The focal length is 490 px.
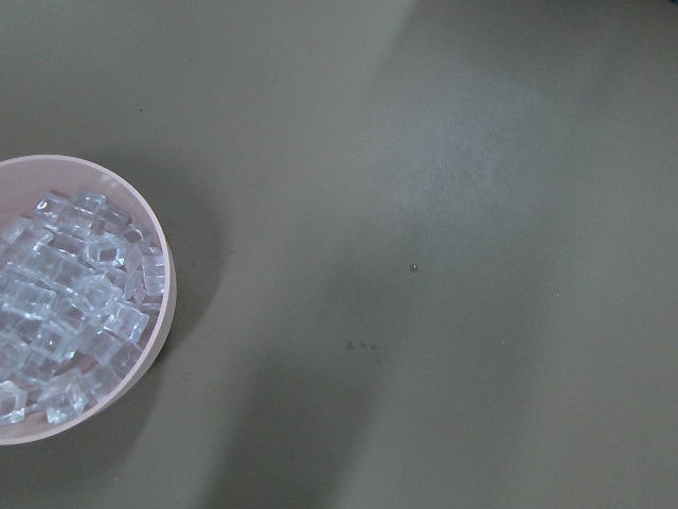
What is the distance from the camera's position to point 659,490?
38.2 centimetres

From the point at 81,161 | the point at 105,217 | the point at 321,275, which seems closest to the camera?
the point at 81,161

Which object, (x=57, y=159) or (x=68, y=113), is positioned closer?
(x=57, y=159)

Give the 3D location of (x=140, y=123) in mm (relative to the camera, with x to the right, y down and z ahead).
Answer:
(-193, -125, 473)

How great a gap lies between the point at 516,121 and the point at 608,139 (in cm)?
8.8

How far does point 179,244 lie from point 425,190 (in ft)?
0.75

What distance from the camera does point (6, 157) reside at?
46.5cm

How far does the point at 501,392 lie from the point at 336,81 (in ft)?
1.07

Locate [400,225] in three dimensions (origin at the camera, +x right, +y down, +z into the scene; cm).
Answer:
(5.5, -2.5, 44.3)

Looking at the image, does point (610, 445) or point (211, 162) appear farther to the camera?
point (211, 162)

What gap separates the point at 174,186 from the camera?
0.46 m

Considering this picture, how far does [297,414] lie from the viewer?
401mm

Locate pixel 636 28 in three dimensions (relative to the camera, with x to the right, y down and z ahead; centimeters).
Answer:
(30.2, -22.9, 49.7)

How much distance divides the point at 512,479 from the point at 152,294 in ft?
1.03

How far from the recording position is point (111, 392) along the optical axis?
32.0 centimetres

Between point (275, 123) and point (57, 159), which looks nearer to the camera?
point (57, 159)

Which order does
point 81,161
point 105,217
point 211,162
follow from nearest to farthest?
point 81,161 → point 105,217 → point 211,162

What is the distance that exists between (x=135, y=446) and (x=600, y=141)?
0.49 m

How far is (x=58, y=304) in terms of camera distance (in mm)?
358

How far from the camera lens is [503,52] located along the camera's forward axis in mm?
491

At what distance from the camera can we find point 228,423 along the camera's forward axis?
399 millimetres

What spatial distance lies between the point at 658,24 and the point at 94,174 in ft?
1.82

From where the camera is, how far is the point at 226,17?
50.5 centimetres
